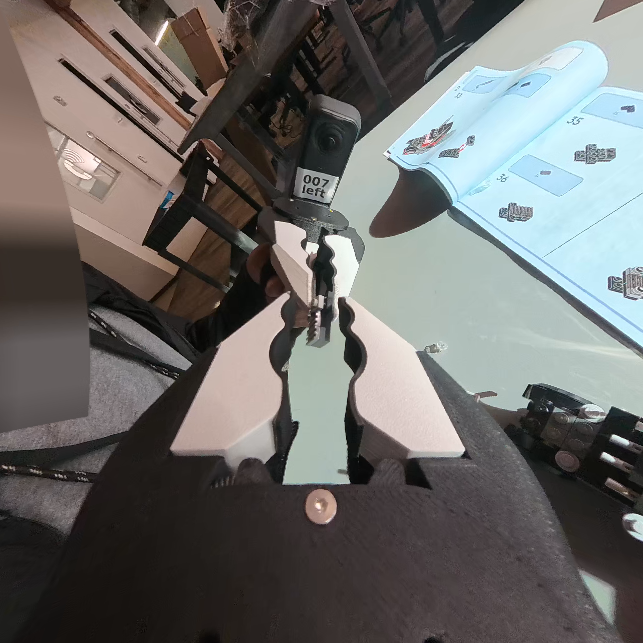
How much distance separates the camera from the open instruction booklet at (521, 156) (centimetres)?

about 23.1 centimetres

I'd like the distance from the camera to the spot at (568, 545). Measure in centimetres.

about 13.0 centimetres

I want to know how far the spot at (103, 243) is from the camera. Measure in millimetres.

about 3401 millimetres

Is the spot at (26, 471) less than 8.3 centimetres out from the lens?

no

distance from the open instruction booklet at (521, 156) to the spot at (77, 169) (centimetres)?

about 502.6 centimetres

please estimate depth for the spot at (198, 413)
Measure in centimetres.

about 7.1 centimetres

